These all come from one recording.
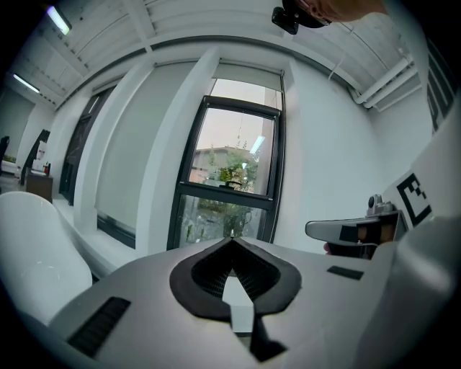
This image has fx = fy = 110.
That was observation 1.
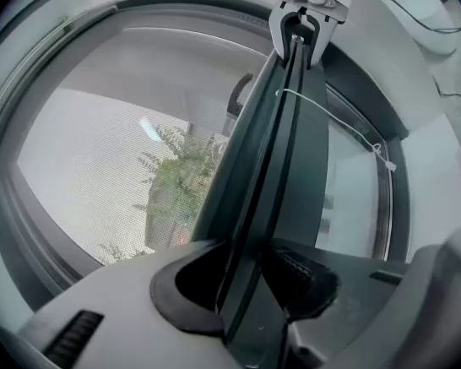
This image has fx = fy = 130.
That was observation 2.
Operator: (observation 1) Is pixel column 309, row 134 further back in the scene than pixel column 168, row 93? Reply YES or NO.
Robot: NO
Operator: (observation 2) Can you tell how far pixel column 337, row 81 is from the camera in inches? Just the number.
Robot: 10.6
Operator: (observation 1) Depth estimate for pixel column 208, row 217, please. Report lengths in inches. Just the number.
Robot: 35.2
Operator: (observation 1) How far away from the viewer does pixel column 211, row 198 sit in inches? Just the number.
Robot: 31.2
